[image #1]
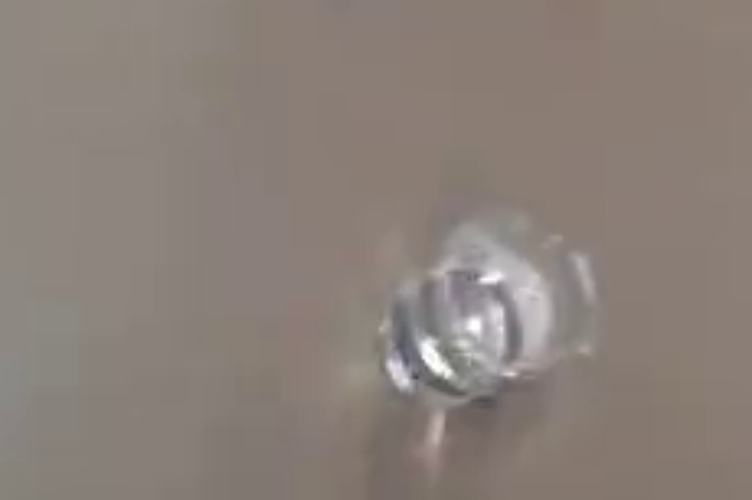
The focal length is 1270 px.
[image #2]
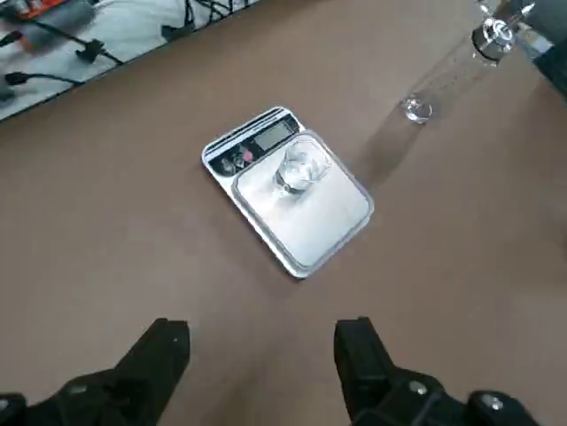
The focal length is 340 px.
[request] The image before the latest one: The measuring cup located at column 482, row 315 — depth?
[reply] about 42.2 centimetres
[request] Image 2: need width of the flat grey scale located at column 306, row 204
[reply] about 20.5 centimetres
